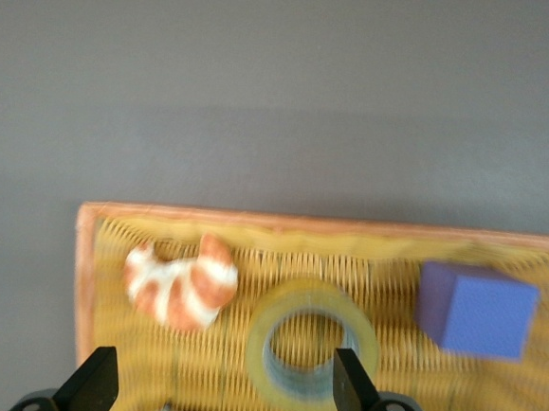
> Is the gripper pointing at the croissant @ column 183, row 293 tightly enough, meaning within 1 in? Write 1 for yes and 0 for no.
0
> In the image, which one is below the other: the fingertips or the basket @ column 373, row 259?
The fingertips
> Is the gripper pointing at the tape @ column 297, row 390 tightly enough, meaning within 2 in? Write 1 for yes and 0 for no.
0
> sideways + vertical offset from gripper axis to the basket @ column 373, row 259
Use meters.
0.125 m right / 0.020 m up
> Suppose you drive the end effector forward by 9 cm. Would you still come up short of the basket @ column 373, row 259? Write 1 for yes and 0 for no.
1
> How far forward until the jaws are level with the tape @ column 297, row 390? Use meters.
About 0.157 m
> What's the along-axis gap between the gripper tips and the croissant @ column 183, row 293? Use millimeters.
About 146 mm
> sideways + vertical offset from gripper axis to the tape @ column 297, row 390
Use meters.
0.054 m right / 0.095 m down
